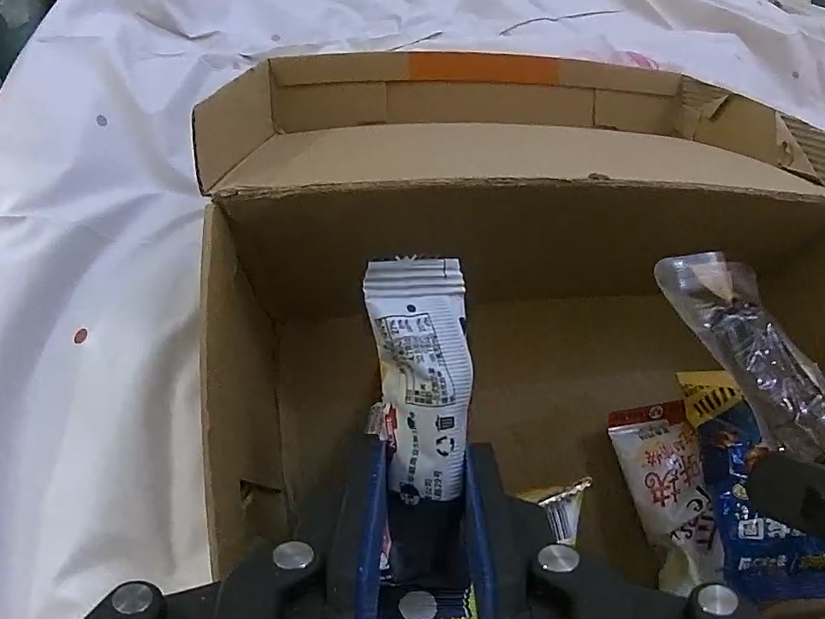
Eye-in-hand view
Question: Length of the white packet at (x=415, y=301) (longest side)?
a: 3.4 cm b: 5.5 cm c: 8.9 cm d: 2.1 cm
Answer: b

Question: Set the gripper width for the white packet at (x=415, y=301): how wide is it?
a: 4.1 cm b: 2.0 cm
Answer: b

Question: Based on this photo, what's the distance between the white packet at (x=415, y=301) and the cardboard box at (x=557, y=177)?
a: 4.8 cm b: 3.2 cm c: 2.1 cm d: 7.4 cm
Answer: d

